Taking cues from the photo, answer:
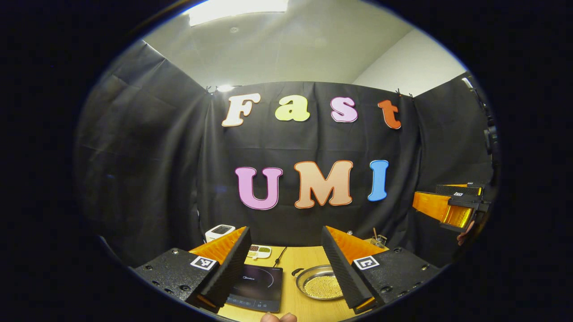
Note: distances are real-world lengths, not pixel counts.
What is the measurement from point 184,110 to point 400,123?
1631 mm

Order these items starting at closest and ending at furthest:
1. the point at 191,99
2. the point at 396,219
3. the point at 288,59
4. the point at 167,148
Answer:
1. the point at 167,148
2. the point at 396,219
3. the point at 191,99
4. the point at 288,59

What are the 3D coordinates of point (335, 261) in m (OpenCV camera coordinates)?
(0.042, 0.093, 0.088)

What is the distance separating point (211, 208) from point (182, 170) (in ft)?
1.152

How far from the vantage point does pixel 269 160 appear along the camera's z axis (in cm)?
86.0

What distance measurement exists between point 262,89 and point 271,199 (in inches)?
39.52

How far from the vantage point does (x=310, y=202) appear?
79.0 cm

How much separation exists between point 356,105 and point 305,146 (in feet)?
1.830

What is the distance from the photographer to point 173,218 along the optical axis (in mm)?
613

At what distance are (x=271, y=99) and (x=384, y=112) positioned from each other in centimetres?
87.8

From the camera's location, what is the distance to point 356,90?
0.940 metres

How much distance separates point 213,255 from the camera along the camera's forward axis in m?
0.078

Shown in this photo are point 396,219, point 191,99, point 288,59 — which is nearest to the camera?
point 396,219

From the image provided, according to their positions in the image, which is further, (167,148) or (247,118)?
(247,118)

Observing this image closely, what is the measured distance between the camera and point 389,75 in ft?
3.583

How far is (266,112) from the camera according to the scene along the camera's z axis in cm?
96.6

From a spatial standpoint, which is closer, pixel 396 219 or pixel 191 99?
pixel 396 219

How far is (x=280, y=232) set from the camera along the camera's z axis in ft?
2.593

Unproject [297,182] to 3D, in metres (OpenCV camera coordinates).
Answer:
(0.064, 0.122, 0.817)

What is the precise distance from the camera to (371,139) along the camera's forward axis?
0.813 m

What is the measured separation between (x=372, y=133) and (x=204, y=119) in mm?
1304

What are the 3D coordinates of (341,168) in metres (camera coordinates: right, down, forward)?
(0.325, 0.034, 0.796)

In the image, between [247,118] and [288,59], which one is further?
[288,59]
